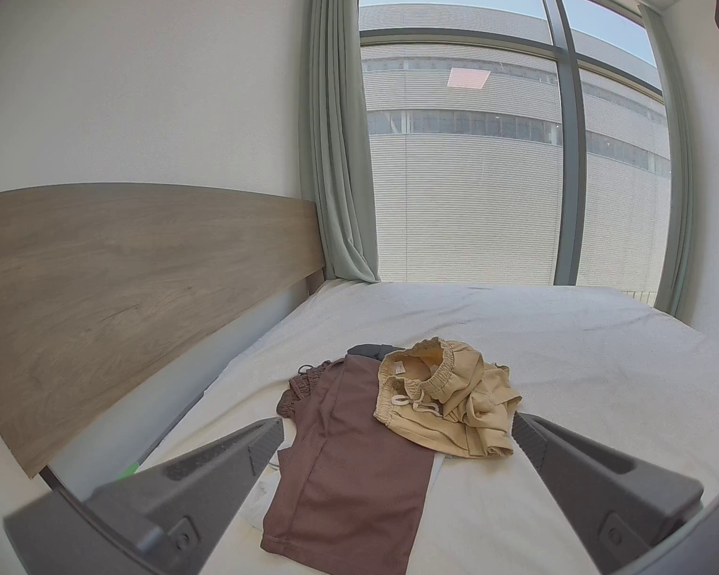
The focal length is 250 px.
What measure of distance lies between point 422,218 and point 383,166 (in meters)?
0.401

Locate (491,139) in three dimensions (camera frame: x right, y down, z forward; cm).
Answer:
(79.6, -94.4, 126.3)

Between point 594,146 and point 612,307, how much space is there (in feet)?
3.593

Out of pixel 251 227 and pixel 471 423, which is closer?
pixel 471 423

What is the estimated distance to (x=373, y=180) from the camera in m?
1.430

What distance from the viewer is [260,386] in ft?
1.745

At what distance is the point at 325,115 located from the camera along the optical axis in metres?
1.206

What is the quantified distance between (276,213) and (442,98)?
123.5 centimetres

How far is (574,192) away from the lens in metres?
1.142

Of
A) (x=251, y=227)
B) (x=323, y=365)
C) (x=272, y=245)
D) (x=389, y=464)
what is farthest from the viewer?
(x=272, y=245)

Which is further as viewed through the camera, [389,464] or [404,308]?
[404,308]

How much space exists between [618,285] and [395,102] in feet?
6.608

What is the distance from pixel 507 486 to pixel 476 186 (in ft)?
4.996

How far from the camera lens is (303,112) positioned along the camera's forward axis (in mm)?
1236

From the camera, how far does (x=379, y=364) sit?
548 millimetres

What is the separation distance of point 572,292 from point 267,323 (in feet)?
5.304

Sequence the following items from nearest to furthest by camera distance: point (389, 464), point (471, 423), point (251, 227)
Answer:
point (389, 464)
point (471, 423)
point (251, 227)

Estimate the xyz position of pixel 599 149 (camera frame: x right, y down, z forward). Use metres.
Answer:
(1.536, -0.947, 1.024)

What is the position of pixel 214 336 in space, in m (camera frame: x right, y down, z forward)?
(-0.425, 0.138, 0.664)

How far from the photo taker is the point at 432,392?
39.5 cm

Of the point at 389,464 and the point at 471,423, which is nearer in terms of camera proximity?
the point at 389,464

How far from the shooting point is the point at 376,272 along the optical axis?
148.8 centimetres

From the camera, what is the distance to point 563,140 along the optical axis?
1152 millimetres
